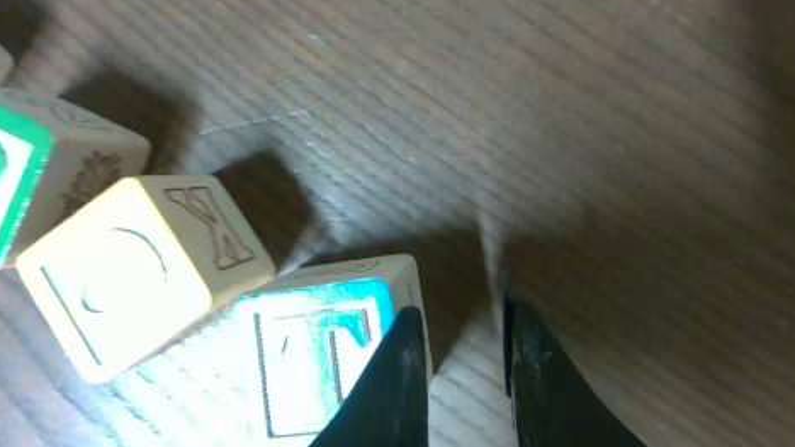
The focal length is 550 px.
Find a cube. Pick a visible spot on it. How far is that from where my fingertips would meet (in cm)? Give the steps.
Where the fingertips would meet: at (450, 354), depth: about 9.5 cm
Cube: at (21, 155), depth: about 10.5 cm
Ahead = object depth - fingertip depth = 10.5 - 9.5 = 1.0 cm
Right of the fingertips: about -8.3 cm
Down from the fingertips: about -3.4 cm
Straight-line distance = sqrt(ahead^2 + right^2 + down^2) = sqrt(1.0^2 + (-8.3)^2 + (-3.4)^2) = 9.0 cm
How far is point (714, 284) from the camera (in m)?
0.12
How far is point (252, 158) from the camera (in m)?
0.13
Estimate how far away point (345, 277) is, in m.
0.11
